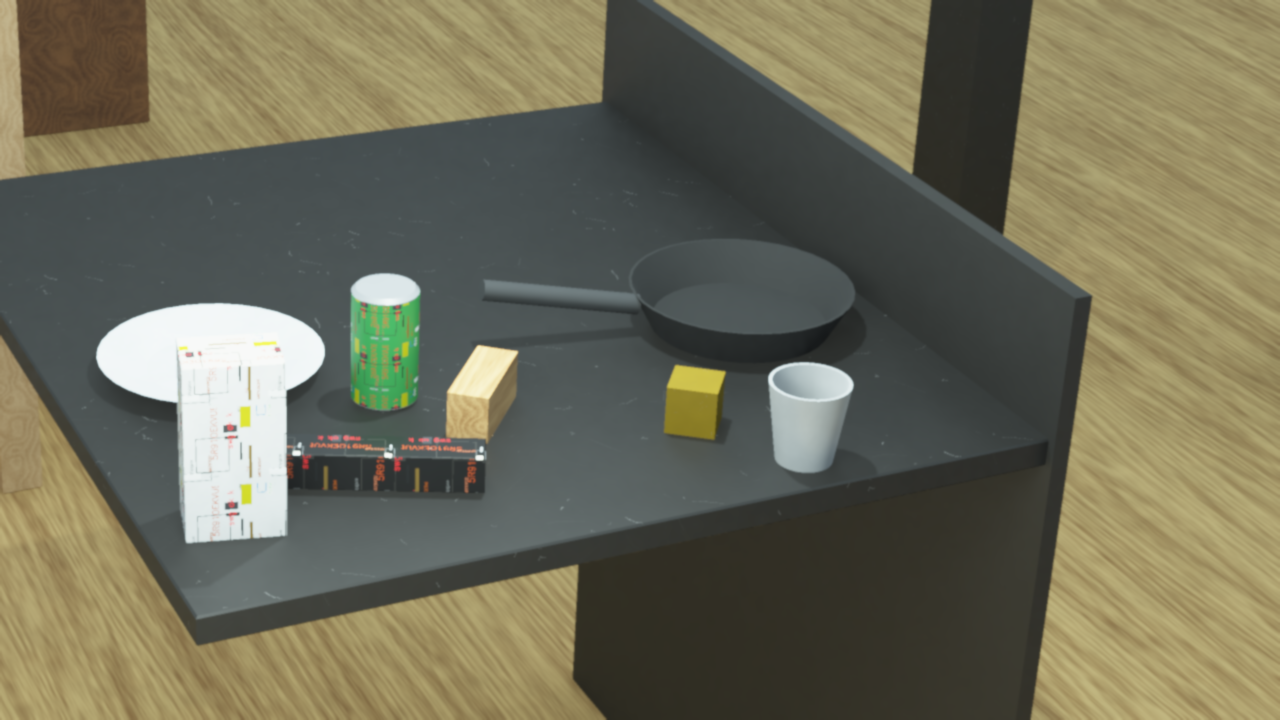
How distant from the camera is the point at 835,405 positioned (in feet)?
7.964

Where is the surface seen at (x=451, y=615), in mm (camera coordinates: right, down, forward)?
(-282, 382, 3870)

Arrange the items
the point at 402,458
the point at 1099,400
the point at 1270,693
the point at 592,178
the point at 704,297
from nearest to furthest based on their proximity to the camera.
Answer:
the point at 402,458 → the point at 704,297 → the point at 592,178 → the point at 1270,693 → the point at 1099,400

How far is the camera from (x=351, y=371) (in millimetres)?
2530

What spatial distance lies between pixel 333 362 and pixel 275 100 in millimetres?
3217

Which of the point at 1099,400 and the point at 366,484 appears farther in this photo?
the point at 1099,400

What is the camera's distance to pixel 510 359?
253.6 centimetres

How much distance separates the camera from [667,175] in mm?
3115

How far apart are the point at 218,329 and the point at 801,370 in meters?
0.613

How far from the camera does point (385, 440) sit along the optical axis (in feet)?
7.869

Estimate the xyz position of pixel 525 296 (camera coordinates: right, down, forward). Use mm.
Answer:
(-117, -65, 2646)

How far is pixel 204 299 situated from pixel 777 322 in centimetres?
60.8

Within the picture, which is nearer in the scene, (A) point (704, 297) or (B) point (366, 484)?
(B) point (366, 484)

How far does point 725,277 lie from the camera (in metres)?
2.835

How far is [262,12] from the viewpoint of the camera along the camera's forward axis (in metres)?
6.268

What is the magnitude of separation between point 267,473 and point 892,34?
4.307m

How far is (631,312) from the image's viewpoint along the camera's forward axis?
2.696 m
